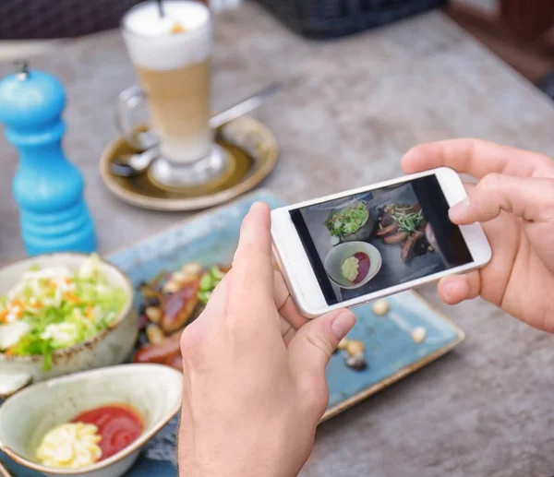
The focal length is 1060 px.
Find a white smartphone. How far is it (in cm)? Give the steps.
Position in the image: (375, 242)
Opposite edges: (279, 262), (476, 223)
Apparent size = √((476 - 279)² + (262 - 223)²) = 201 px
Real size ≈ 13.1 cm
Depth = focal length · real size / apparent size = 1060 · 13.1 / 201 = 69.1 cm
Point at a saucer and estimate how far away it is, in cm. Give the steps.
Position in the image: (220, 190)
Opposite edges: (111, 192), (277, 151)
Apparent size = √((277 - 111)² + (192 - 151)²) = 171 px
Real size ≈ 15.2 cm
Depth = focal length · real size / apparent size = 1060 · 15.2 / 171 = 94.2 cm
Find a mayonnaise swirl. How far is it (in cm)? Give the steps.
Position in the image: (70, 446)
Opposite edges: (37, 453), (101, 439)
Apparent size = √((101 - 37)² + (453 - 439)²) = 66 px
Real size ≈ 4.1 cm
Depth = focal length · real size / apparent size = 1060 · 4.1 / 66 = 65.8 cm
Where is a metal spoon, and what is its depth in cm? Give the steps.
Position in the image: (215, 122)
Opposite edges: (114, 173), (280, 87)
Apparent size = √((280 - 114)² + (173 - 87)²) = 187 px
Real size ≈ 17.2 cm
Depth = focal length · real size / apparent size = 1060 · 17.2 / 187 = 97.5 cm
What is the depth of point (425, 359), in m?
0.730
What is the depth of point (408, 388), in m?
0.729
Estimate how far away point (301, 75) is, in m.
1.096
